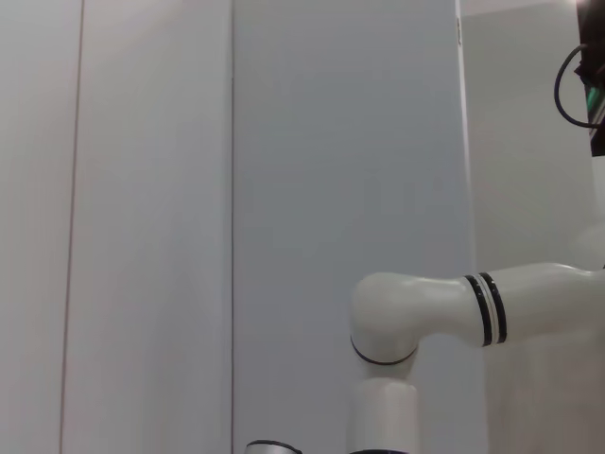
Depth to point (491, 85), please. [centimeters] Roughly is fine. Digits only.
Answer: 189
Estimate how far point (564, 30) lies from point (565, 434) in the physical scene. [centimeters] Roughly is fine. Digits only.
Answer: 124
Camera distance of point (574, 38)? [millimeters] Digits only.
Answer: 1823
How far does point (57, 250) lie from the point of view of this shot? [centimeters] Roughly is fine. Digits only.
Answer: 58
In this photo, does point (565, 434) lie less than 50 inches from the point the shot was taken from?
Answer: Nope.
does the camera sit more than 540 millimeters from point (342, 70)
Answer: Yep.
